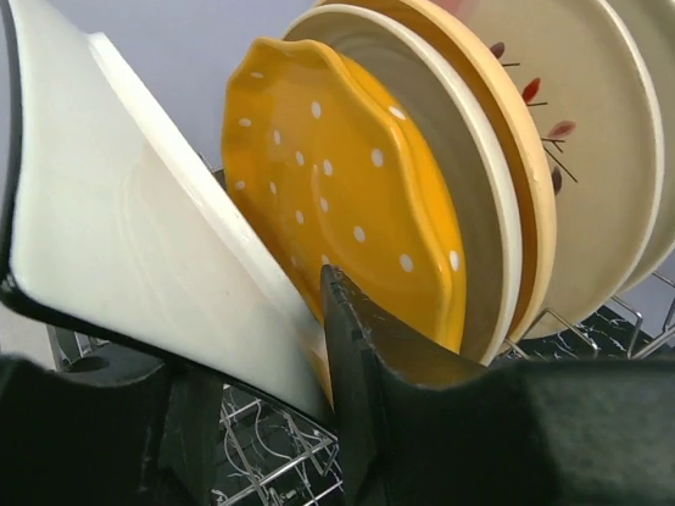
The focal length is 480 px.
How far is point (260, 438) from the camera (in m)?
0.568
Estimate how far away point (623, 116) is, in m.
0.190
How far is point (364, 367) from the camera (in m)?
0.077
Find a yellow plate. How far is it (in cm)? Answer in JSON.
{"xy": [335, 179], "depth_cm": 19.6}
